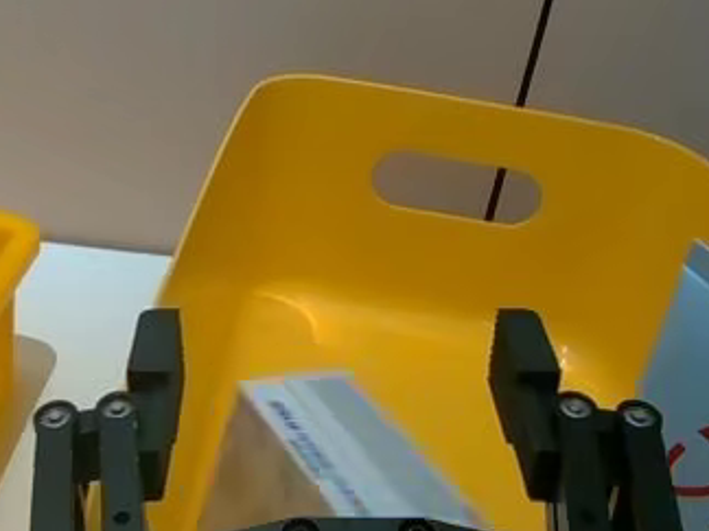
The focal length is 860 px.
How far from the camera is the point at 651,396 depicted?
179 mm

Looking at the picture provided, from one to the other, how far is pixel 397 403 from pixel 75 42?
22.2cm

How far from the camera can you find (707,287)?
16.7 centimetres

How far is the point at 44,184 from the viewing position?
0.426 meters

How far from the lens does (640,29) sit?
40.1 cm

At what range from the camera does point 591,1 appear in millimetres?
392

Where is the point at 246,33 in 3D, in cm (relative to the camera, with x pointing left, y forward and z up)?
(5.0, 39.0, 10.8)

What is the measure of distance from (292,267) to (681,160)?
0.606 feet

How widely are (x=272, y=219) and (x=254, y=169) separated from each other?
0.132 feet

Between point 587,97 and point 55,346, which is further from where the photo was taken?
point 587,97

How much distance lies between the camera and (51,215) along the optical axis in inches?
17.19

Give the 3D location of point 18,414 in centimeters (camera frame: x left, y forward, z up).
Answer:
(13.3, 33.9, -5.9)

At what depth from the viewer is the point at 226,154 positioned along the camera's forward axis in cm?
31.1

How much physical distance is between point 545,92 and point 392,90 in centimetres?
8.1

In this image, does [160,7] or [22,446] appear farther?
[160,7]

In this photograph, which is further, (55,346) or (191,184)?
(191,184)

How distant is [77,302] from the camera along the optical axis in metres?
0.404

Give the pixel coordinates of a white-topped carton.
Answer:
(331, 444)
